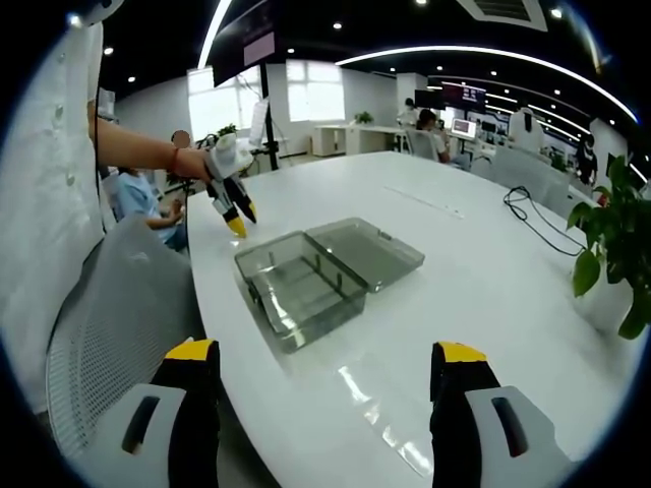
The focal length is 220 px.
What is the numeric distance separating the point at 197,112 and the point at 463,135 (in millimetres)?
4961

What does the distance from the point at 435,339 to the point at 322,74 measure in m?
6.05

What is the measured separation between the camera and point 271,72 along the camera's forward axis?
12.033 feet

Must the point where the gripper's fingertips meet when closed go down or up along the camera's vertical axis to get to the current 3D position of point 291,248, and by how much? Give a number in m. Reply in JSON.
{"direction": "up", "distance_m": 0.062}

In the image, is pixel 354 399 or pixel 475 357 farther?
pixel 354 399

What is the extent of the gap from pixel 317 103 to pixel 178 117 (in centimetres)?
337.3

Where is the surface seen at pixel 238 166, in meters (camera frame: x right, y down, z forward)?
(-0.157, -0.148, 0.345)

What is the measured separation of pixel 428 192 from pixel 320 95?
211.15 inches

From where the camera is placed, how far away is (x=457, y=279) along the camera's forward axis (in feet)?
0.96

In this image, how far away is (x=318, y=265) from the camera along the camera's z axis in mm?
321

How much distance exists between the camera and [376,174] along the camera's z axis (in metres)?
0.77

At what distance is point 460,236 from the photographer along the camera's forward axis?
1.289 ft

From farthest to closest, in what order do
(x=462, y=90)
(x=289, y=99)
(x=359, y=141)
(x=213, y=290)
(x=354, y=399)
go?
(x=289, y=99)
(x=359, y=141)
(x=462, y=90)
(x=213, y=290)
(x=354, y=399)

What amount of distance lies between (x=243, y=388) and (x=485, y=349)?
0.915 feet

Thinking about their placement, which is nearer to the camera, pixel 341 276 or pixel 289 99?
pixel 341 276

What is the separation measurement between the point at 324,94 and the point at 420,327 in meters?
5.87

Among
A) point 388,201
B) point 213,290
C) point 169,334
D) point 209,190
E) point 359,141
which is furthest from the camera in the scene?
point 359,141

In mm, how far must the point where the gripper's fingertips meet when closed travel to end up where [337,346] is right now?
107

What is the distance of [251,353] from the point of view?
0.21 meters

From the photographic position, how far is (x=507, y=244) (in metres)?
0.36

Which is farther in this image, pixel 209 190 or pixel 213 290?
pixel 209 190

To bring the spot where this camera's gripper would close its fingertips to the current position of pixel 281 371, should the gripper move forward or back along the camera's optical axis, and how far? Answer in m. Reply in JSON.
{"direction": "forward", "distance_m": 0.070}

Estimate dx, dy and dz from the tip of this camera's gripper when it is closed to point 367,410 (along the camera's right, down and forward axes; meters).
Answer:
(0.035, 0.089, 0.031)

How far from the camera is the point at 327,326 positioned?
224 millimetres

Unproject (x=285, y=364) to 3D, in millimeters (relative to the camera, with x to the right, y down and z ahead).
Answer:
(-43, 124, 203)

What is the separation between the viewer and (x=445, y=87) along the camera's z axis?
5.880 ft

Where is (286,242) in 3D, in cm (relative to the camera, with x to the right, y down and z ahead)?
(-6.2, -1.0, 33.2)
